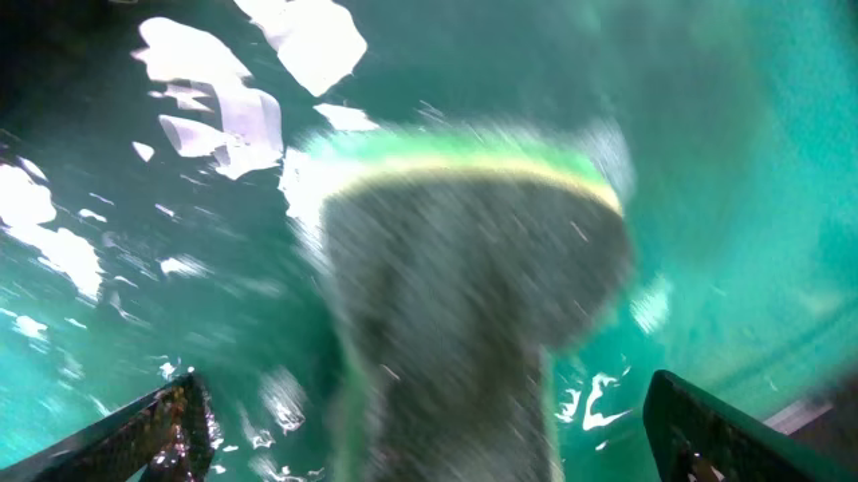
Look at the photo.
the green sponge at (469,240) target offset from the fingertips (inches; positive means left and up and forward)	[-0.4, +1.2, +0.5]
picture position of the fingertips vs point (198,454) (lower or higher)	higher
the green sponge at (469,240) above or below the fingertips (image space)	above
